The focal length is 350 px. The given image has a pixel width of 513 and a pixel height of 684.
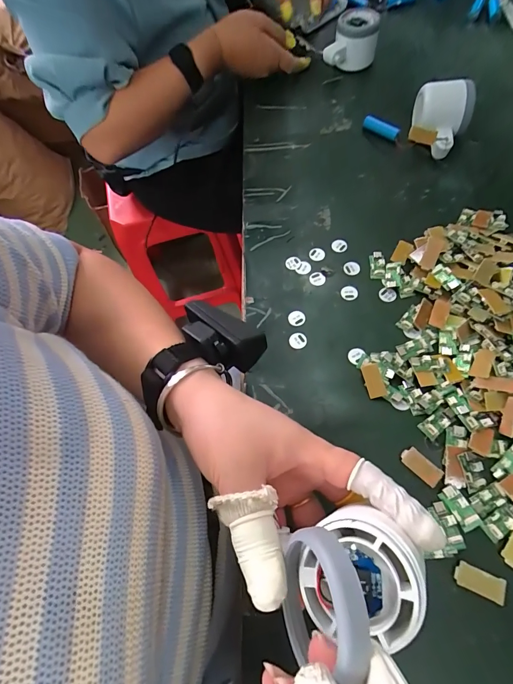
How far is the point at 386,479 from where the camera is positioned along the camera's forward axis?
0.197 m

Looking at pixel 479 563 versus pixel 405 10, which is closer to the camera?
pixel 479 563

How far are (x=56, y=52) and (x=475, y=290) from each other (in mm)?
584

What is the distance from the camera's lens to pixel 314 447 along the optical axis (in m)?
0.205

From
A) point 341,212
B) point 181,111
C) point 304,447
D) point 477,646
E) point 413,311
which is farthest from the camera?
point 181,111

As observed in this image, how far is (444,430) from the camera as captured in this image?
290 mm

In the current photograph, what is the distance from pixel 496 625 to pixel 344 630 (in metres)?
0.189

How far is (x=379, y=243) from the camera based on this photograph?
0.396 m

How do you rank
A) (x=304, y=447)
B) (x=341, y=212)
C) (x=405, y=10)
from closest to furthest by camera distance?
(x=304, y=447) < (x=341, y=212) < (x=405, y=10)

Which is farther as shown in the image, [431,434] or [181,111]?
[181,111]

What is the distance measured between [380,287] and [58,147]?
1.857 meters

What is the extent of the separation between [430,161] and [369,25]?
0.925ft

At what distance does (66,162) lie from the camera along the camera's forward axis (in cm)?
167.3

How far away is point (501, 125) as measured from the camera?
1.648 ft

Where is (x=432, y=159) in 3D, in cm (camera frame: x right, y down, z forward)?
(23.1, -23.9, 46.1)

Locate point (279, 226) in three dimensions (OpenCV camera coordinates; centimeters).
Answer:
(2.7, -13.9, 42.2)

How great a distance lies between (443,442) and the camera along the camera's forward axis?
289 millimetres

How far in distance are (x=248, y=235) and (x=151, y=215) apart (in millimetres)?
516

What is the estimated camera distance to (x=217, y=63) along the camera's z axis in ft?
1.984

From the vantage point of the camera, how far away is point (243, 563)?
172mm

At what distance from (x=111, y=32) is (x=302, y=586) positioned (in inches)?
24.92

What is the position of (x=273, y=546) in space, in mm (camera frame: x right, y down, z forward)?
(8, 102, 175)

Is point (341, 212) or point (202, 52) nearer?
point (341, 212)
